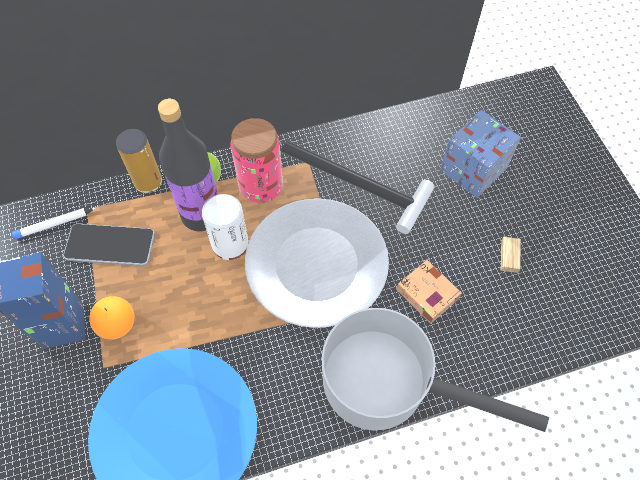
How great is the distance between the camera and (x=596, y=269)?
3.762ft

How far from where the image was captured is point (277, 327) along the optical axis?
1.093 m

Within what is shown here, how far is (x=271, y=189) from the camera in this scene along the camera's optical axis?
117.3 cm

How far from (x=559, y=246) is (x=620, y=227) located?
0.411 feet

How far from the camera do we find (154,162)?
3.832 ft

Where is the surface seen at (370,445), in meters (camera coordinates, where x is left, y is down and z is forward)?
(-0.145, 0.592, 1.866)

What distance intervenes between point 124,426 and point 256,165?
46.8cm

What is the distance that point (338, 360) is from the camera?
1.062 m

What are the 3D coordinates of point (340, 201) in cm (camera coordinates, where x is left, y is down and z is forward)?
(-3.8, -7.2, 121.1)

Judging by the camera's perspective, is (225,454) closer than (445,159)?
Yes

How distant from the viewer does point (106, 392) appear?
1020mm

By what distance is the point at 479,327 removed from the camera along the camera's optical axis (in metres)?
1.094

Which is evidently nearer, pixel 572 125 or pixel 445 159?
pixel 445 159

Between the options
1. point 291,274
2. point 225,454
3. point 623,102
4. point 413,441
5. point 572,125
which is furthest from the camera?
point 623,102

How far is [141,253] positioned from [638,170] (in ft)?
6.201

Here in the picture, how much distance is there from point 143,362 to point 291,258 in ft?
0.998

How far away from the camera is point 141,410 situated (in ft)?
3.355

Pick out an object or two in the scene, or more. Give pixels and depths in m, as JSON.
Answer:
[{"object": "block", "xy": [510, 254], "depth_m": 1.142}, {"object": "marker", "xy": [51, 222], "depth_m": 1.169}]
